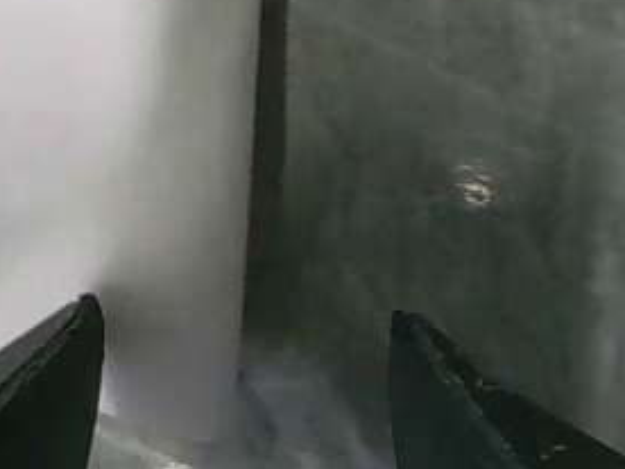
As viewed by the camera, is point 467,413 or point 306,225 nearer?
point 467,413

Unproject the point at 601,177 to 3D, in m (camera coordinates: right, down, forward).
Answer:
(0.047, -0.009, 0.145)

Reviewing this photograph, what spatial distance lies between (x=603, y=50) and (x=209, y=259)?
2.87 inches

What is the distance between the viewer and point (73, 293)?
154 millimetres

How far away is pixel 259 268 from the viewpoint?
166 millimetres

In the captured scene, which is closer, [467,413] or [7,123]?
[467,413]

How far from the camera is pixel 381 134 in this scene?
6.13 inches

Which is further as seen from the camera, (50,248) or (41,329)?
(50,248)

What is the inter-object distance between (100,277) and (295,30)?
56mm

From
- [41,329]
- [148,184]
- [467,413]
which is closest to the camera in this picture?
[467,413]

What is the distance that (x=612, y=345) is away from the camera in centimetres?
14.7

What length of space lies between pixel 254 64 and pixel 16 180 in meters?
0.046

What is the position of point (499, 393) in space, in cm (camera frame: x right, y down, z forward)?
(2.2, 1.9, 10.8)

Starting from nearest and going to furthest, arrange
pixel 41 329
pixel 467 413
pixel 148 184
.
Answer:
1. pixel 467 413
2. pixel 41 329
3. pixel 148 184

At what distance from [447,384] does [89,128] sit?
0.249 feet

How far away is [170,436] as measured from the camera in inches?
6.86

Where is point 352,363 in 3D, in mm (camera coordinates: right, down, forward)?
(7, 23, 162)

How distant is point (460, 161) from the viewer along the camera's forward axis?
152 mm

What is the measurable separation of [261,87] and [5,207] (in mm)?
50

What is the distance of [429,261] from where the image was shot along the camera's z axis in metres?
0.155

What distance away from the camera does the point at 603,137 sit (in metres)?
0.145

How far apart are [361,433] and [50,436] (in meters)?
0.065

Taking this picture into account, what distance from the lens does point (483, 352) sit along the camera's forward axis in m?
0.154
